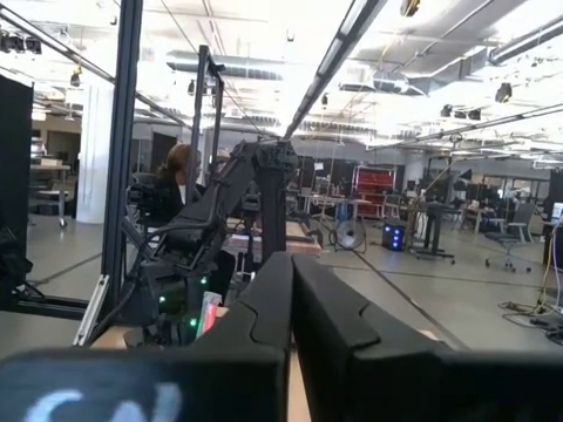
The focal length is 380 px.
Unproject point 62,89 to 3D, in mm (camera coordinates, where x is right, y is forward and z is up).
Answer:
(-2622, 4320, 1456)

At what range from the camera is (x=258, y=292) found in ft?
0.253

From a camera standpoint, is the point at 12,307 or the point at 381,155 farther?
the point at 381,155

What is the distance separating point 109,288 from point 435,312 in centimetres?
307.2

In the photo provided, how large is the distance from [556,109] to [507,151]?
65.2cm

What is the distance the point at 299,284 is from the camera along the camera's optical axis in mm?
88

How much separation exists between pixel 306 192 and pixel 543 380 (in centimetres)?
481.2

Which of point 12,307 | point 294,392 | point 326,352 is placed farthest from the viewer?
point 12,307

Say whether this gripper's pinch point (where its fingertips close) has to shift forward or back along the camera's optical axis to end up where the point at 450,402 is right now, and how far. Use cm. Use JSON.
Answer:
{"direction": "back", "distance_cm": 7.2}

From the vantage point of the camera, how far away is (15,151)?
2.850 meters

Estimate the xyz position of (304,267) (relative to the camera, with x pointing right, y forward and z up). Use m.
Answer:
(0.005, 0.093, -0.014)

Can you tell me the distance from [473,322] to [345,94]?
291.1 centimetres

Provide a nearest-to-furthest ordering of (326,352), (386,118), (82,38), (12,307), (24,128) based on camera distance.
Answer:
(326,352) < (12,307) < (24,128) < (82,38) < (386,118)

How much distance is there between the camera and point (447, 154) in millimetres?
4944

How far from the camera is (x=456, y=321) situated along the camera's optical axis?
3.162 meters

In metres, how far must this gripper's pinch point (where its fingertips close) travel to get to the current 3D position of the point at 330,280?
0.026

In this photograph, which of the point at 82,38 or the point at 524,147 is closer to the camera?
the point at 82,38

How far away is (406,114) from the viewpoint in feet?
15.755

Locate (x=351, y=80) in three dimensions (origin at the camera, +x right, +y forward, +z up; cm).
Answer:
(84.3, 472.9, 160.4)

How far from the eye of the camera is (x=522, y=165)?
16.436 ft

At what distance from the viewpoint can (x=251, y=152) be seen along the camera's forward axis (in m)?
0.633

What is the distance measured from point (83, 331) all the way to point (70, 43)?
4434 millimetres

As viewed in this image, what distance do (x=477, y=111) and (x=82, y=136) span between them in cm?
481.0

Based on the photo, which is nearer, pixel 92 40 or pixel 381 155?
pixel 92 40

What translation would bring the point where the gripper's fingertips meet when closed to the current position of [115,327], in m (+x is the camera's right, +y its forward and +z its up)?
(-0.360, 0.685, -0.235)

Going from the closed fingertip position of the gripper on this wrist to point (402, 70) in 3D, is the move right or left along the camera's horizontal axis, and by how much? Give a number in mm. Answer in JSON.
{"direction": "right", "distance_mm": 1494}

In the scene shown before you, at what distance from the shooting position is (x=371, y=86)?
4714 millimetres
